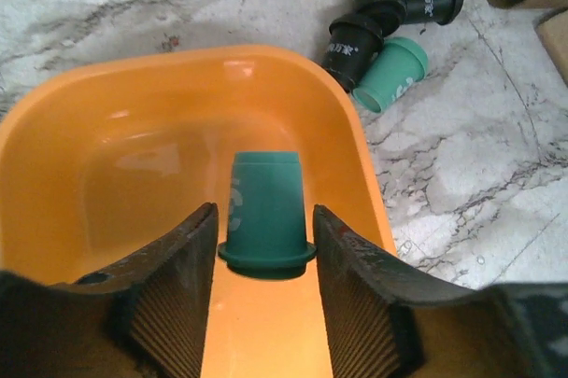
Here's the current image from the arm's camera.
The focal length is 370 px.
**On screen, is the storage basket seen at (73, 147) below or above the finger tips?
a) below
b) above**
b) above

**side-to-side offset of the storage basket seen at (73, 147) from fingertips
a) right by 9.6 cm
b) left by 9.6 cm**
b) left by 9.6 cm

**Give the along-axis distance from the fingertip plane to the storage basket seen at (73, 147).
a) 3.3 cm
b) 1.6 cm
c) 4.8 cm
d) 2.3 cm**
c) 4.8 cm

